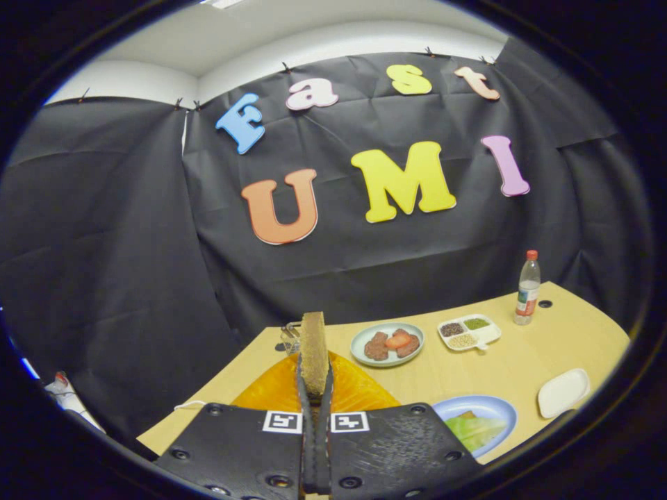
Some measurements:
The range offset of point (398, 110) beyond point (217, 396) is 0.341 meters.
The z-distance from the camera to point (438, 176) is 0.756 meters.
The image puts point (453, 261) at a depth of 0.785 meters.
The camera is separated from point (385, 196) by 0.815 meters.
The image puts point (447, 247) at a depth of 0.785 meters.
The distance separating point (401, 187) and point (217, 396) is roughly 0.987 meters.
The 3D distance between point (453, 261) and point (398, 110) comes to 0.747 meters.
